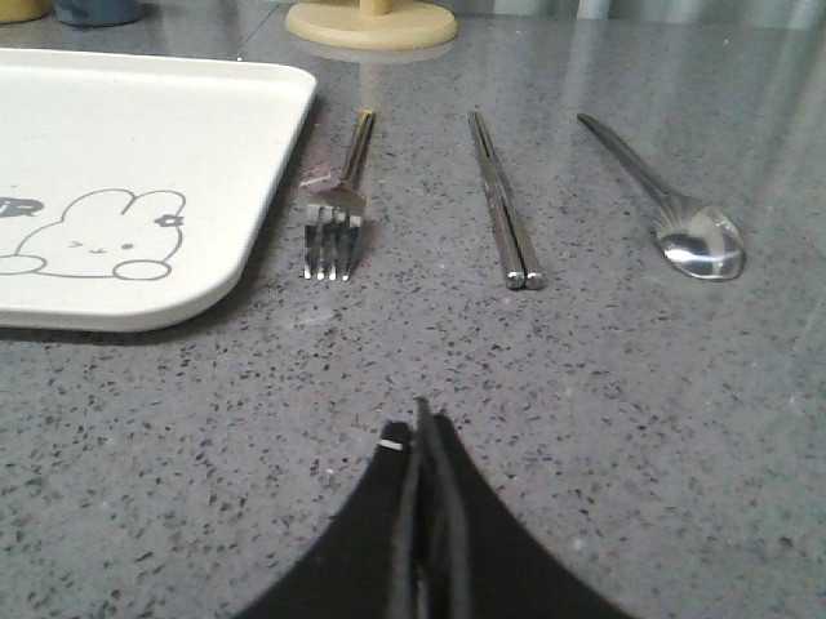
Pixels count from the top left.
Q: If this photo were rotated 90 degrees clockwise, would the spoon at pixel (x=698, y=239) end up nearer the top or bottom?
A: bottom
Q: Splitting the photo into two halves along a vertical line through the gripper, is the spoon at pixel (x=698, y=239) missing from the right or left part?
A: left
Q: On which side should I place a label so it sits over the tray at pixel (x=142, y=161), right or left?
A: left
